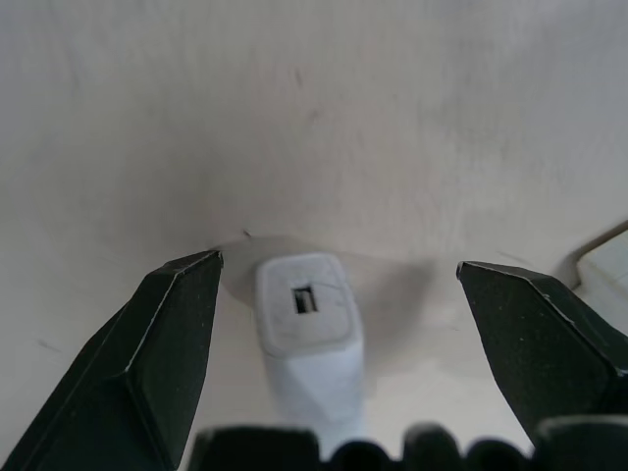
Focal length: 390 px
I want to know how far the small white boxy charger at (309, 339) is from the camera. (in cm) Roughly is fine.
9 centimetres
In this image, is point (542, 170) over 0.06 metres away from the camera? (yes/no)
yes
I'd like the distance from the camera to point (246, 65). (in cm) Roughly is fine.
8 centimetres
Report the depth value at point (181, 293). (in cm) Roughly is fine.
7 centimetres
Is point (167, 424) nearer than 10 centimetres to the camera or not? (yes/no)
yes
